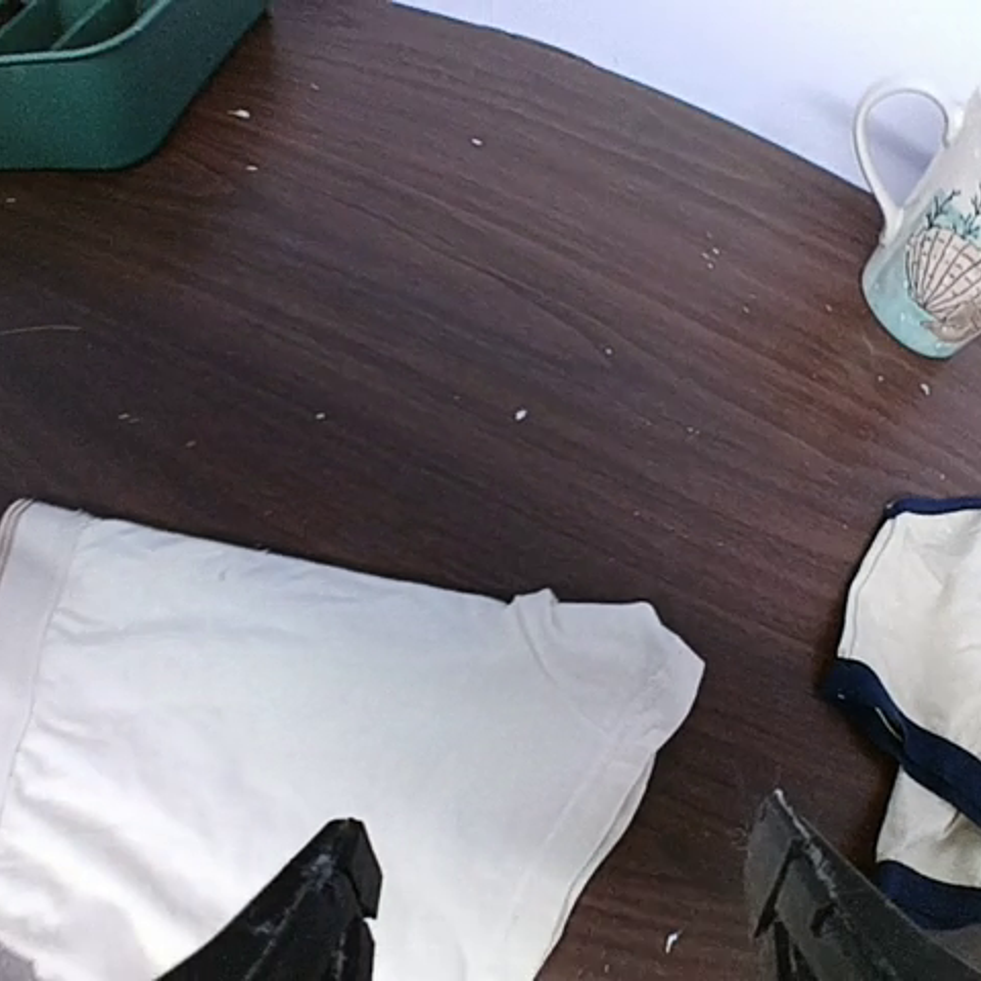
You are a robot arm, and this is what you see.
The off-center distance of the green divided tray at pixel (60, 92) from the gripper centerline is 23.9cm left.
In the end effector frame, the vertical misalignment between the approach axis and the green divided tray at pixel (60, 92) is 16.5cm up.
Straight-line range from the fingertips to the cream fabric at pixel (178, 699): 15.9cm.
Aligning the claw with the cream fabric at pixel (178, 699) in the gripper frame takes 12.2cm left and 5.3cm down.
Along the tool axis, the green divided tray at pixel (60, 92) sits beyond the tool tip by 22.7cm.
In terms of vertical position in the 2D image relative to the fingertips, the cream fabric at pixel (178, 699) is further up.
